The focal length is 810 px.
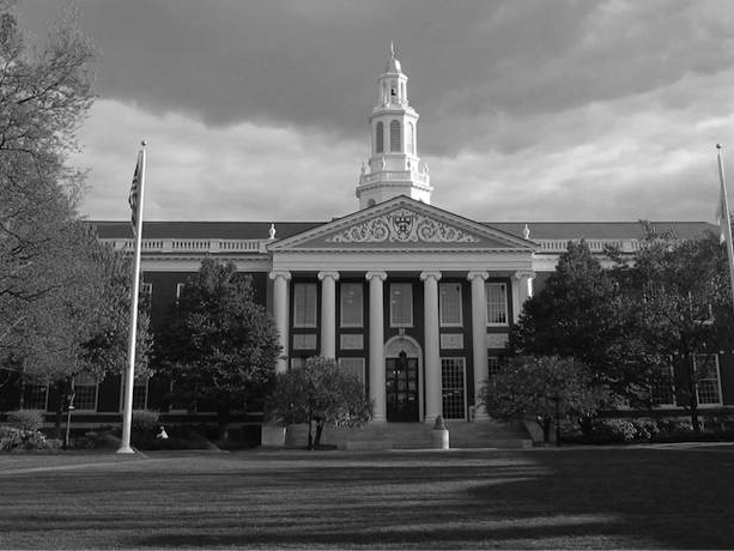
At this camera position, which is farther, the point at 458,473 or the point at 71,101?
the point at 71,101

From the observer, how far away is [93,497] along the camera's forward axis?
12406 mm

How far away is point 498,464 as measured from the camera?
18.3 m

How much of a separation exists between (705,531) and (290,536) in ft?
16.0

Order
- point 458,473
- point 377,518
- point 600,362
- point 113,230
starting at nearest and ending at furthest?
point 377,518, point 458,473, point 600,362, point 113,230

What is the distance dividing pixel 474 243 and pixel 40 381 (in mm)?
23258

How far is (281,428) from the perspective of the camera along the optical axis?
39.7 metres

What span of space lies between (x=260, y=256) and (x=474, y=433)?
1643cm

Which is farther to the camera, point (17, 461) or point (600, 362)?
point (600, 362)

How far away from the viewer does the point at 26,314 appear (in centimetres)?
2744

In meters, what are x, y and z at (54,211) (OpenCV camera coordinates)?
(-9.62, -1.97, 25.18)

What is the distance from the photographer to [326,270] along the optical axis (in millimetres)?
44245

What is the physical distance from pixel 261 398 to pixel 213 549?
31.3 metres

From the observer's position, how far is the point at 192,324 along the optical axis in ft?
128

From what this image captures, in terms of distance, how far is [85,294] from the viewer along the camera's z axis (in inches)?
1181

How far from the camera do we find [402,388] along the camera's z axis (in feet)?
149

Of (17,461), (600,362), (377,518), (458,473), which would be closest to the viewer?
(377,518)

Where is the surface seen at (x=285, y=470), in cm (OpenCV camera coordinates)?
(-173, 415, 1730)

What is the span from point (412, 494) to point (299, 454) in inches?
489

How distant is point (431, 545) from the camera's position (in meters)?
8.65

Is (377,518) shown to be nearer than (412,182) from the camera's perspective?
Yes

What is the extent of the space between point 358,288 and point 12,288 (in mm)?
23033

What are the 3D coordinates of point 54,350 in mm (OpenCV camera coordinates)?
(-11848, 2842, 31018)
